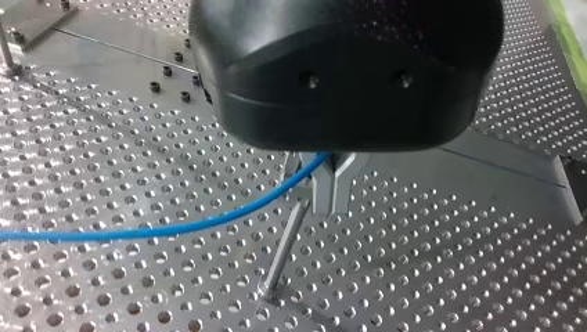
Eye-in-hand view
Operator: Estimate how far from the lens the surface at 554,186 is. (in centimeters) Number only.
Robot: 45.8
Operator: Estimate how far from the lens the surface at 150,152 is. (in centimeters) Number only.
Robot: 35.9
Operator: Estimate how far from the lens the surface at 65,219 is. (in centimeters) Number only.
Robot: 30.1
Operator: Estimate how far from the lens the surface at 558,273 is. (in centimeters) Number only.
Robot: 37.4
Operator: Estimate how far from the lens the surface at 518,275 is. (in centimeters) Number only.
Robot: 36.2
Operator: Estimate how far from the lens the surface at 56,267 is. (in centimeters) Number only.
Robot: 27.5
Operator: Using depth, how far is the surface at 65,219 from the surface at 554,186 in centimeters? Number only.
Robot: 47.1
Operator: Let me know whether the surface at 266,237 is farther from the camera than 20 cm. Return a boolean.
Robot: True
